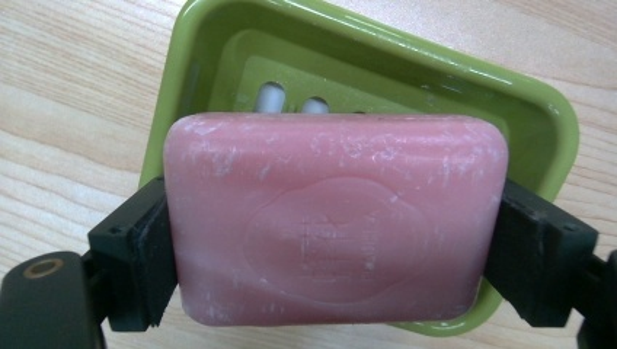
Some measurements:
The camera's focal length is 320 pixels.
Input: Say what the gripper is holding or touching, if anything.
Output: The gripper is holding a pink bar of soap between its two black fingers.
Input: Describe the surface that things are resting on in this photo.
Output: A light wood-grain surface
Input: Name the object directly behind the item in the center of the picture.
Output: A green soap dish
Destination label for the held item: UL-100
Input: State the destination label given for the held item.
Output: UL-100
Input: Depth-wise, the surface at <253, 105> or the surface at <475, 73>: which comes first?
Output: The closer one is the surface at <475, 73>.
